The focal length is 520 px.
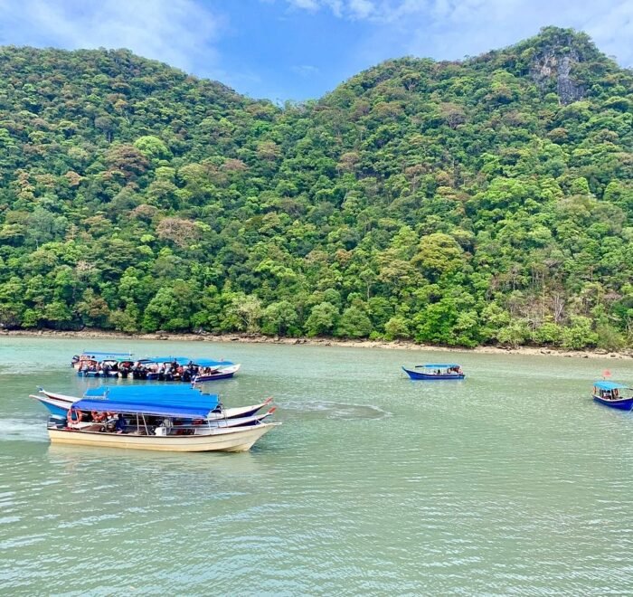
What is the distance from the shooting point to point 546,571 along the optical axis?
1031 cm

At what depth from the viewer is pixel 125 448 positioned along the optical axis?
17.6 metres

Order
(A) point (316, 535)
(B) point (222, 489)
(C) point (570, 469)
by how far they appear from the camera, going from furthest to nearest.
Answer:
1. (C) point (570, 469)
2. (B) point (222, 489)
3. (A) point (316, 535)

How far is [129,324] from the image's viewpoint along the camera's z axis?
66.2m

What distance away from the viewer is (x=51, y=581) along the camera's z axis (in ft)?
31.0

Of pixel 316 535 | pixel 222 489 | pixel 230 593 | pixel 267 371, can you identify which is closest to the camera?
pixel 230 593

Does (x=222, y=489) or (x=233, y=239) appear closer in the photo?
(x=222, y=489)

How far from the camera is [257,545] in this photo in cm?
1101

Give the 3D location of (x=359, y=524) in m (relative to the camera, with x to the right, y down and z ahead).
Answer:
(1.01, 5.30, 12.21)

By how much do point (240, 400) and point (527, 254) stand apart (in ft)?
166

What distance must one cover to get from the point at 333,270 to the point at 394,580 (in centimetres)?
6188

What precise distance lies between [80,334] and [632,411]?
6113 cm

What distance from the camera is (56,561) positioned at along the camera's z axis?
1016cm

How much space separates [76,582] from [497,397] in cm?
2569

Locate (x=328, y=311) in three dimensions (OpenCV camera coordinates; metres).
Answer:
(1.52, 1.63, 64.69)

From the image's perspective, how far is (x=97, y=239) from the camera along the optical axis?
7575cm

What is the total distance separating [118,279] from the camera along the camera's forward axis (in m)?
70.8

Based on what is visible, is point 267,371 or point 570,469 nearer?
point 570,469

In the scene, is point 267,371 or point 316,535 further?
point 267,371

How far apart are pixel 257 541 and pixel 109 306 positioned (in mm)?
62306

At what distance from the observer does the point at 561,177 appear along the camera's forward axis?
257ft

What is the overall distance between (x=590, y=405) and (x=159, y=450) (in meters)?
23.1

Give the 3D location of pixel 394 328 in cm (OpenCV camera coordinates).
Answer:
(937, 363, 6225)
